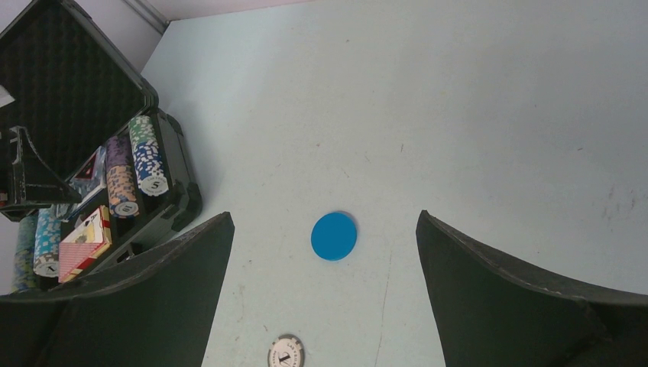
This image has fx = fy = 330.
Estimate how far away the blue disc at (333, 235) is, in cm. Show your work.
Physical size ~ 4.9 cm
Endpoints: (333, 212), (333, 260)
Size in the image = 260 - 212 = 48 px
Distance = focal length * physical size / size in the image = 330 * 4.9 / 48 = 33.7 cm
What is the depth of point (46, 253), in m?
0.464
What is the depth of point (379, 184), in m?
0.344
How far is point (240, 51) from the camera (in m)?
0.564
